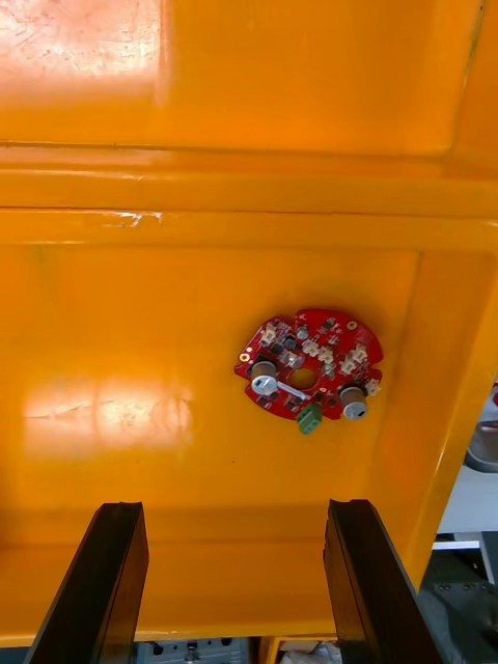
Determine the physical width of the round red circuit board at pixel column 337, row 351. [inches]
Close to 3.4 in.
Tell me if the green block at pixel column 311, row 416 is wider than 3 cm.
No
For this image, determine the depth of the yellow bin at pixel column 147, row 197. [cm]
Somewhere near 15.9 cm.
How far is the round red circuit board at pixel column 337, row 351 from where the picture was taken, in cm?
That's 25.4 cm.
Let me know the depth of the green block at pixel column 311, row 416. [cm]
It's 27.1 cm away.
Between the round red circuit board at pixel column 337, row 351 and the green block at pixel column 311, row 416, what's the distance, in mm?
They're about 49 mm apart.
